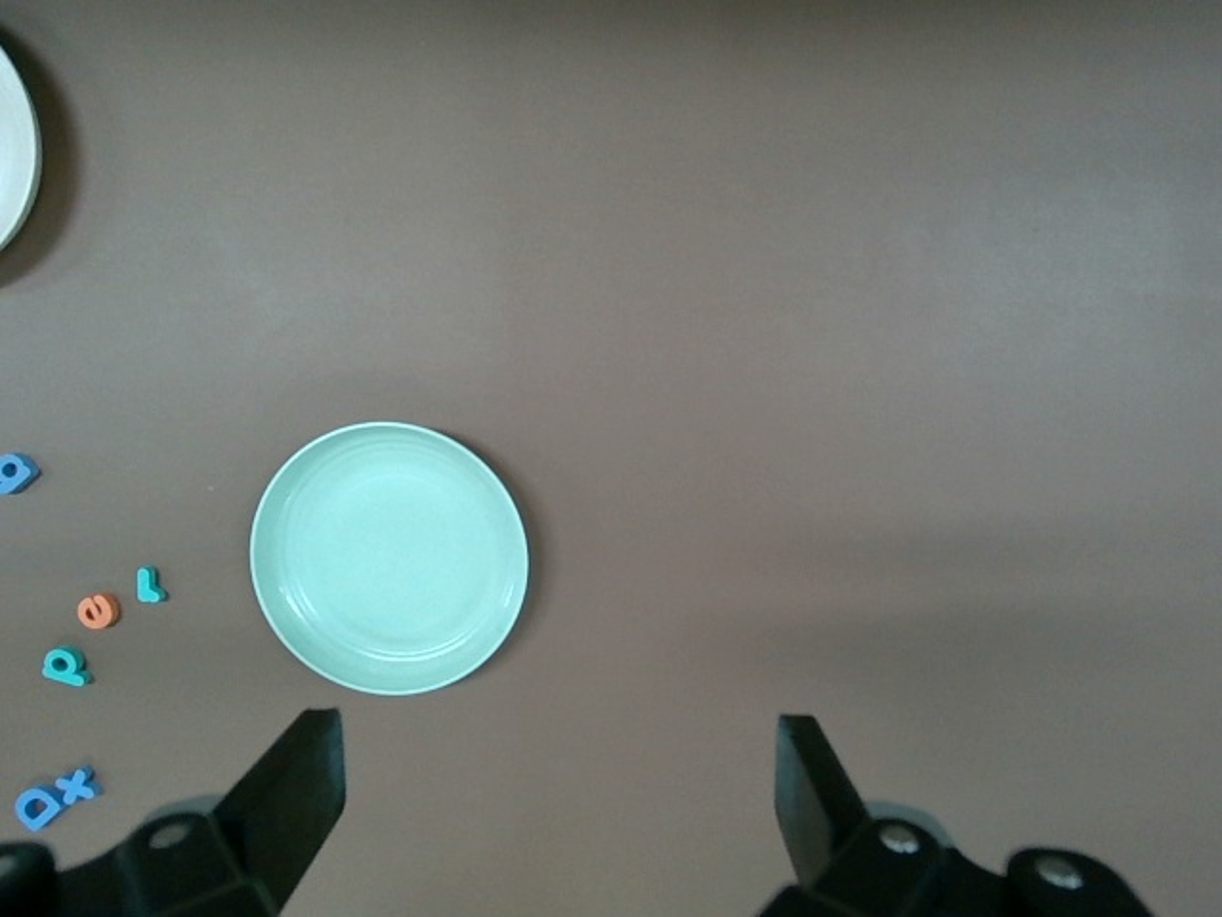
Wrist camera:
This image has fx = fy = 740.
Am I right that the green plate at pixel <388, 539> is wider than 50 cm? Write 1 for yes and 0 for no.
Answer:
0
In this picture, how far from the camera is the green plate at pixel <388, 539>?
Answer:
Roughly 544 mm
